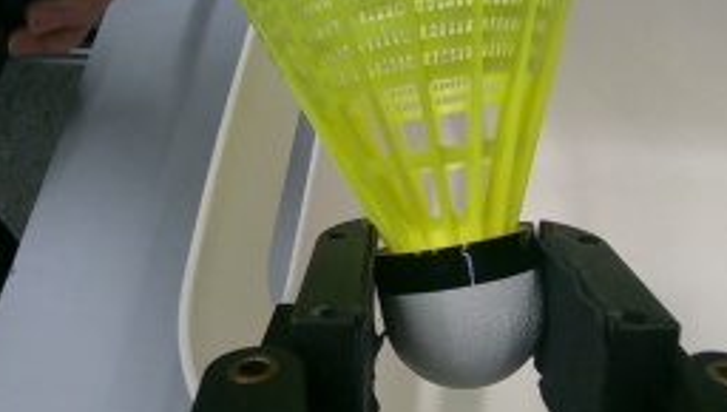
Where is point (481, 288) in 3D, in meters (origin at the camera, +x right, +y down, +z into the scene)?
(0.016, 0.011, 0.081)

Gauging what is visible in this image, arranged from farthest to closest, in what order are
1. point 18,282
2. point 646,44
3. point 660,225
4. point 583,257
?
1. point 18,282
2. point 660,225
3. point 646,44
4. point 583,257

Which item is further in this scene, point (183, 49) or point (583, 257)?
point (183, 49)

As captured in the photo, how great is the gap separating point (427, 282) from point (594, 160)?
0.722 feet

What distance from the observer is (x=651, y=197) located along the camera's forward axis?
0.270m

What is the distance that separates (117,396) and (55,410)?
0.026 metres

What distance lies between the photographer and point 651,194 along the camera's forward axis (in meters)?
0.270

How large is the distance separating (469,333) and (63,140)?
297mm

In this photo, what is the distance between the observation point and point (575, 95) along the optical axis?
0.266 m

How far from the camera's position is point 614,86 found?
0.259m

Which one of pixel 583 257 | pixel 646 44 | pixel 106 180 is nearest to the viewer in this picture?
pixel 583 257

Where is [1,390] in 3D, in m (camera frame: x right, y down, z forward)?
(-0.152, 0.078, 0.264)

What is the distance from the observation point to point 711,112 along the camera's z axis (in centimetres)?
26.4

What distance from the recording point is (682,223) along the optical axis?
0.263m

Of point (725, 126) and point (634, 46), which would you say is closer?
point (634, 46)

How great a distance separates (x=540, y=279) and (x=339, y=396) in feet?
0.114

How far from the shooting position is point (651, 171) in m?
0.275

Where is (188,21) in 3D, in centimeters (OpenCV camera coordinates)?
(-9.7, -10.3, 35.2)

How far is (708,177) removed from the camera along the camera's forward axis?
0.271 meters

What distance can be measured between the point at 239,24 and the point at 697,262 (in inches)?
10.27

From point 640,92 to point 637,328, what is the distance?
220 millimetres

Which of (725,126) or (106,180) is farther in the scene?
(106,180)

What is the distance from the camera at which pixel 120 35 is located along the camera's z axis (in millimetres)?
352
